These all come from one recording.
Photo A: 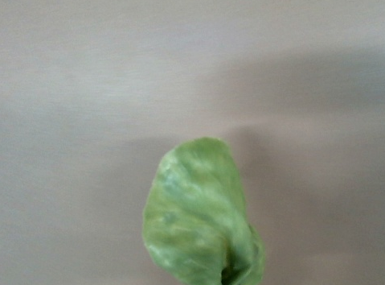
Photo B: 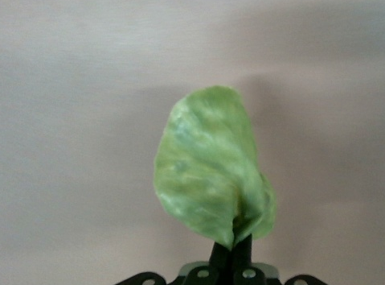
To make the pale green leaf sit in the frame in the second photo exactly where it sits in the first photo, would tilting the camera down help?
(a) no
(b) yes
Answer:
a
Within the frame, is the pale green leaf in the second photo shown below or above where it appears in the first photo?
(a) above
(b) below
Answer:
a
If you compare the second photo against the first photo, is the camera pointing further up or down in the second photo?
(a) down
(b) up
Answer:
a
